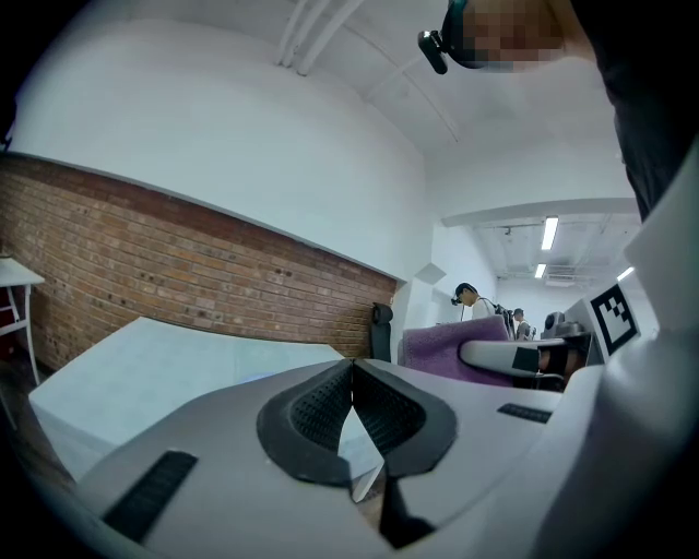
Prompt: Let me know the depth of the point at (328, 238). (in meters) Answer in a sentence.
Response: The point at (328, 238) has a depth from the camera of 1.026 m.

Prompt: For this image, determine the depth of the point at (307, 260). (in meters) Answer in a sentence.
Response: The point at (307, 260) appears at a camera distance of 1.093 m.

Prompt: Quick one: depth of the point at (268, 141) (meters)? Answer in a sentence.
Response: The distance between the lens and the point at (268, 141) is 0.753 m.

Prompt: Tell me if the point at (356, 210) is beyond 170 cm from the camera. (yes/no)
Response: no

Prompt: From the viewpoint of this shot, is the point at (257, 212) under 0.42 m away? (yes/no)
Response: no

